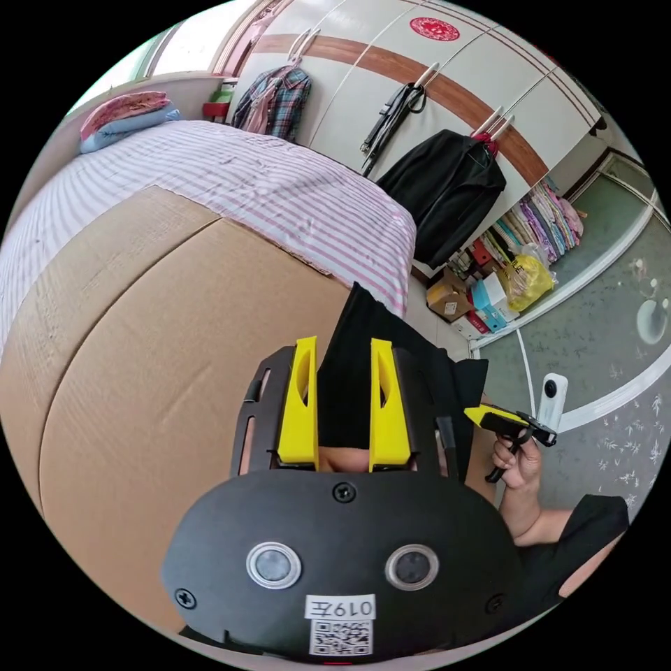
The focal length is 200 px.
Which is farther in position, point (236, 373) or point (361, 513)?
point (236, 373)

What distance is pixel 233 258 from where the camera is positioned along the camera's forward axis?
252 millimetres

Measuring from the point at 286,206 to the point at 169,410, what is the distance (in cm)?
45.6

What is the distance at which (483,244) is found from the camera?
1.43 meters

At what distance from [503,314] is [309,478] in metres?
2.00

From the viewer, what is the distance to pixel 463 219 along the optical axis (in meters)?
1.11

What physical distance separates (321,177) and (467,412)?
0.78 meters

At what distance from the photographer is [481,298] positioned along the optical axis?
4.992 ft

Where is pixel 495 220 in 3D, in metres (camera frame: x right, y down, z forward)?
(1.265, -0.973, 1.106)

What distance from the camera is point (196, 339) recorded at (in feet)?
0.61

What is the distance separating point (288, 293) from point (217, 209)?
0.26 meters

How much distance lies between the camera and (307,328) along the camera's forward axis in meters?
0.25

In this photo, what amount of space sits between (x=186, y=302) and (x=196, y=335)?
1.96 inches

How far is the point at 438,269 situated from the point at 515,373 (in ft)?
3.87

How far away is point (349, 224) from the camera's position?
0.47 meters

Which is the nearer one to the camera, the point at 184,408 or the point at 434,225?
the point at 184,408

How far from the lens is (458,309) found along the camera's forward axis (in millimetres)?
1667

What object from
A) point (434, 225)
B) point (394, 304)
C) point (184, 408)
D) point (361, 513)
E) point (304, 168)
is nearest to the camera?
point (361, 513)

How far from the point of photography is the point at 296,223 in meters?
0.38

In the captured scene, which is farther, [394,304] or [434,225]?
[434,225]

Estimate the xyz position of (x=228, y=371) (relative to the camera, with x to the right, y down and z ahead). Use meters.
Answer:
(-0.117, 0.032, 0.190)

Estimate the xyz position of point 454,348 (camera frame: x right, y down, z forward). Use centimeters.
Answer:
(112.4, 6.7, 172.8)

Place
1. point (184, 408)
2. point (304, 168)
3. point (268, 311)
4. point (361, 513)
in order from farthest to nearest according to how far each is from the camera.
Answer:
point (304, 168)
point (268, 311)
point (184, 408)
point (361, 513)
